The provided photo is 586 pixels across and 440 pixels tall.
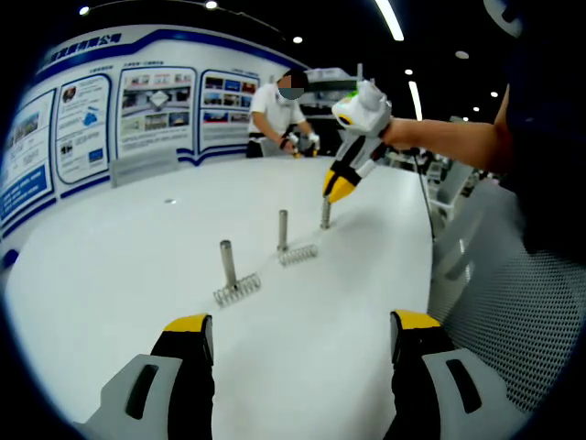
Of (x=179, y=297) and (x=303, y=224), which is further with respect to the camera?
(x=303, y=224)

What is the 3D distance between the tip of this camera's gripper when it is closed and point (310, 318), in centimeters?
6.5

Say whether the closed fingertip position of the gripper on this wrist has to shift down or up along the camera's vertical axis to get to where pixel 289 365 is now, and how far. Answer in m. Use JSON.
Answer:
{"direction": "down", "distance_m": 0.053}

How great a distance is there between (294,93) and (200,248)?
4.225 feet

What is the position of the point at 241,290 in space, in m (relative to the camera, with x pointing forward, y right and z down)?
(0.199, -0.062, 0.072)

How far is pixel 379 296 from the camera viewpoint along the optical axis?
199 mm

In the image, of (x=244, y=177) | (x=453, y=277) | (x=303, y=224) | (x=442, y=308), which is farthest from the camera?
(x=244, y=177)

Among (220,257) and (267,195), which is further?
(267,195)

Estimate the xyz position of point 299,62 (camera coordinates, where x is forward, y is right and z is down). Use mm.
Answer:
(2542, 39, -2863)

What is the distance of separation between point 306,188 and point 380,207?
9.27 inches

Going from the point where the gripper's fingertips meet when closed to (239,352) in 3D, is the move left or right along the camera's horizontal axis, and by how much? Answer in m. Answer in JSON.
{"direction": "left", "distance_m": 0.052}

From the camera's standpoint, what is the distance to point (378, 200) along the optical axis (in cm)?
54.7

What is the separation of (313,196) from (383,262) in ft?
1.007

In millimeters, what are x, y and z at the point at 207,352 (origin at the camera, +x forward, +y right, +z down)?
(73, -45, 63)

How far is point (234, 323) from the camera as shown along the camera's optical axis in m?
0.159

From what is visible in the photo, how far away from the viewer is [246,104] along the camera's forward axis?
2.167 meters

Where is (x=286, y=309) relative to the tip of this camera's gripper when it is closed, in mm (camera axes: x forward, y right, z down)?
(65, -15, 26)

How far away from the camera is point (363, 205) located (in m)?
0.486

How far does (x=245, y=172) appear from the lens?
0.809m

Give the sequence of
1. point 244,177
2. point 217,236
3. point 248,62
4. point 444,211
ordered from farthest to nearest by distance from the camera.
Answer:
1. point 248,62
2. point 444,211
3. point 244,177
4. point 217,236

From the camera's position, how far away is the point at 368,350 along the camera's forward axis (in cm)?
13.7

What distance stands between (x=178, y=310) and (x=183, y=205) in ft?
1.105

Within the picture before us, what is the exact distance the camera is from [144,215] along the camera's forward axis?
0.357m

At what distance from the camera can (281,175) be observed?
77.3 cm

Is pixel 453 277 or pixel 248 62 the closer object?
pixel 453 277

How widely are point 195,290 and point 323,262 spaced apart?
0.547ft

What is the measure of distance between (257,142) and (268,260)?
1.418 metres
